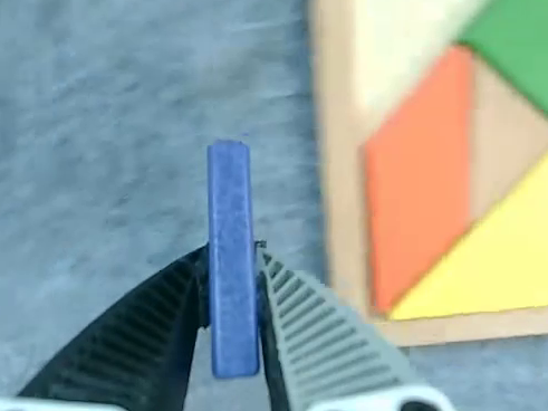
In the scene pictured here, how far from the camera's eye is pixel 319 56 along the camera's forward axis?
0.427 feet

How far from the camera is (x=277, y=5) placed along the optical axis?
5.28 inches

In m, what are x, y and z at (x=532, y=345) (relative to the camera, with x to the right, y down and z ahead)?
(0.080, 0.043, 0.164)

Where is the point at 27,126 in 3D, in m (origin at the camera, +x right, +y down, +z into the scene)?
(-0.073, -0.023, 0.145)

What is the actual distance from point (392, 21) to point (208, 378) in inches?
4.88

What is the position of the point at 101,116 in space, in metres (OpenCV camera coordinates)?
(-0.050, -0.026, 0.144)

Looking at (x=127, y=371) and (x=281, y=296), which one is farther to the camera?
(x=281, y=296)

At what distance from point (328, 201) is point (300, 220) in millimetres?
14

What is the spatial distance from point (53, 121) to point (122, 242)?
0.042 m

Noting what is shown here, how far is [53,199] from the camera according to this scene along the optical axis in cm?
15.0

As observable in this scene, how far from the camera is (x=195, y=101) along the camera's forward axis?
0.466 ft

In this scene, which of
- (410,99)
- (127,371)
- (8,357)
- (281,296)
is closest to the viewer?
(127,371)

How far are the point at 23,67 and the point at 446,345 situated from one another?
0.153 meters

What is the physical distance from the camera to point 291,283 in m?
0.114

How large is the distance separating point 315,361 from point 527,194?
8.2cm

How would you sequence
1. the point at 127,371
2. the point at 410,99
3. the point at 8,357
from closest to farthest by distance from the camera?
the point at 127,371 → the point at 410,99 → the point at 8,357

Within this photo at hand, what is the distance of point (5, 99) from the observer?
143 millimetres

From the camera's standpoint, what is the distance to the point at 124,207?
0.494ft

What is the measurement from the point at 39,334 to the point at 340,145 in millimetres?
115

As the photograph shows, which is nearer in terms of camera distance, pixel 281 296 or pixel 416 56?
pixel 281 296

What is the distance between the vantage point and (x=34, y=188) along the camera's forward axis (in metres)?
0.150

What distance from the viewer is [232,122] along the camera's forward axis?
0.472 feet

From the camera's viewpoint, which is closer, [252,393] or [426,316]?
[426,316]
